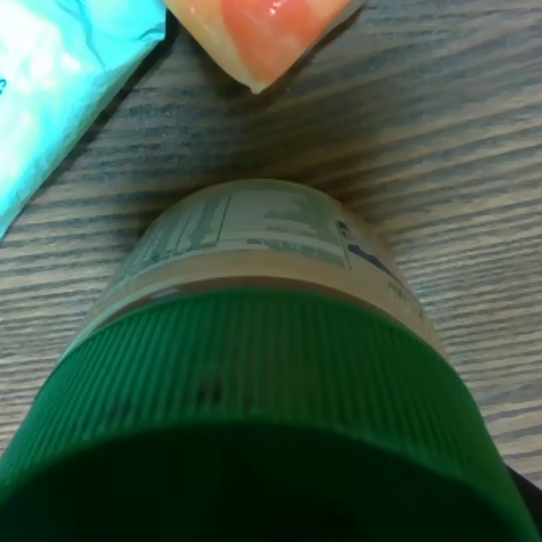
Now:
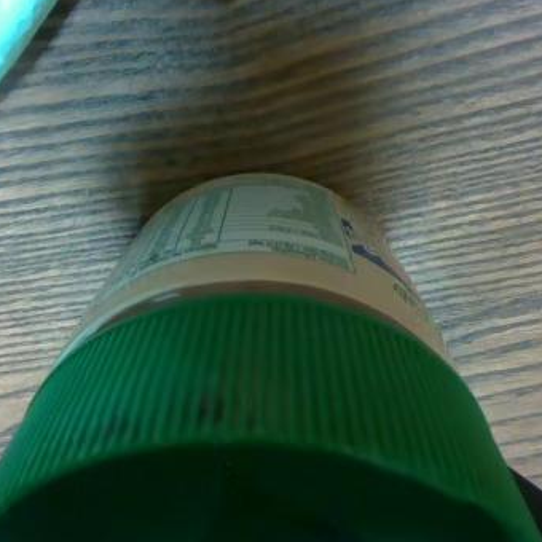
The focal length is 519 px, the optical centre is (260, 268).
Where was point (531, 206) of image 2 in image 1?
[539, 297]
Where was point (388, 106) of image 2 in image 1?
[400, 204]
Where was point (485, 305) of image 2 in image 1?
[496, 390]
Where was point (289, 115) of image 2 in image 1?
hidden
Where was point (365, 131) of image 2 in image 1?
[380, 228]
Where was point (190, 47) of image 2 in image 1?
[217, 151]
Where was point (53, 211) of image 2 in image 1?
[81, 295]
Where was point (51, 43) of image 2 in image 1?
[90, 146]
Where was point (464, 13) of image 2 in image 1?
[470, 124]
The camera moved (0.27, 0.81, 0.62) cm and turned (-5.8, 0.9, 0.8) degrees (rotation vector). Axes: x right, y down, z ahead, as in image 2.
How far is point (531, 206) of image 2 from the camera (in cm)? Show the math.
Same point in image 1: (539, 297)
Lens distortion: small
Corrected for the turn = (539, 297) rotated by (5.8, -0.9, -0.8) degrees = (529, 241)
Shift in y = 241 - 206 = 35 px
Pixels from centre = 241 - 268 = -27 px
Depth = (focal length * move down - pixels from centre * move ahead) / shift = (519 * 0.81 - (-27) * 0.62) / 35 = (420.39 - (-16.74)) / 35 = 437.13 / 35 = 12.5 cm
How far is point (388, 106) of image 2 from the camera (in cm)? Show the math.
Same point in image 1: (400, 204)
Lens distortion: small
Corrected for the turn = (400, 204) rotated by (5.8, -0.9, -0.8) degrees = (392, 148)
Shift in y = 148 - 106 = 42 px
Pixels from centre = 148 - 268 = -120 px
Depth = (focal length * move down - pixels from centre * move ahead) / shift = (519 * 0.81 - (-120) * 0.62) / 42 = (420.39 - (-74.4)) / 42 = 494.79 / 42 = 11.8 cm
